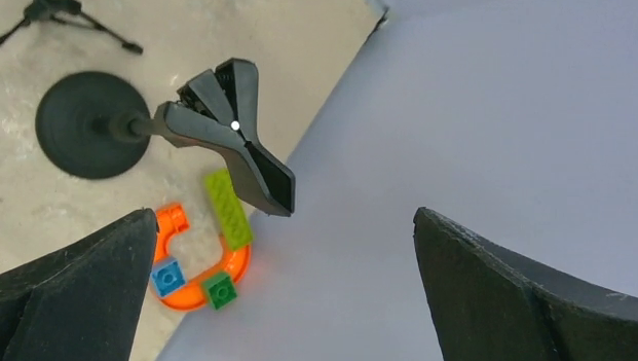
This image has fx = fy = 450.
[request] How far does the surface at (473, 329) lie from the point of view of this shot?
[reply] The depth is 104 millimeters.
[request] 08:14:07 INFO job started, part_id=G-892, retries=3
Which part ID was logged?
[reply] The logged part ID is G-892.
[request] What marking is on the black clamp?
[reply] It has a small white dot near its pivot.
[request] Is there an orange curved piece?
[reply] Yes, there is.
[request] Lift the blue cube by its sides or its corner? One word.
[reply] Sides
